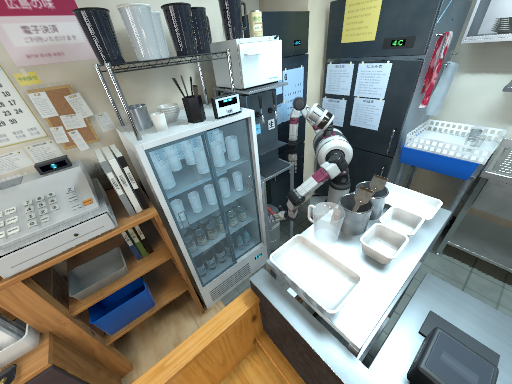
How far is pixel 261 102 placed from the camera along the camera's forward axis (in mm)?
1328

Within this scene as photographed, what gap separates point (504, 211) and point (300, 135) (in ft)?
5.25

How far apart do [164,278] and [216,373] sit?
3.291ft

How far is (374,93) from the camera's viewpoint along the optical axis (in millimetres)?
1671

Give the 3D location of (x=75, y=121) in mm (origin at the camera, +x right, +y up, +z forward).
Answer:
(-957, 374, 1107)

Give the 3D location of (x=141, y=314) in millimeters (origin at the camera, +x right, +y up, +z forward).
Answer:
(-745, -797, 1360)

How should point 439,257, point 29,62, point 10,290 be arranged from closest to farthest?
point 10,290, point 29,62, point 439,257

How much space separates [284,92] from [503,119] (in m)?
1.75

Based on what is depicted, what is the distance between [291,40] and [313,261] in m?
1.66

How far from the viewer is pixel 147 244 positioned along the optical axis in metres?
1.28

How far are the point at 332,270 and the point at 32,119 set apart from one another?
1.50 meters

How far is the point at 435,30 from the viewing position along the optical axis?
1.32 m

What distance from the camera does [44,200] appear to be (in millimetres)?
933

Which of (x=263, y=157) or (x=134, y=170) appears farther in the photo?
(x=263, y=157)

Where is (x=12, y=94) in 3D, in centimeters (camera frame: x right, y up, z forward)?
(-110.2, 44.1, 94.5)

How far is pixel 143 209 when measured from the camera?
1102mm

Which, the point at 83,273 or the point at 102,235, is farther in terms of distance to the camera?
the point at 83,273

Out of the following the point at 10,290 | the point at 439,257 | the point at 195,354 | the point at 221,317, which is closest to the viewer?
the point at 195,354

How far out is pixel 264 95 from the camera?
4.575 ft

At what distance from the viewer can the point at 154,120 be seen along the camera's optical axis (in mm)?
1028

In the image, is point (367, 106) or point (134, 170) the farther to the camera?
point (367, 106)

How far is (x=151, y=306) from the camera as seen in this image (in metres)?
1.39

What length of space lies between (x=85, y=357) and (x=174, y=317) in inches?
24.76
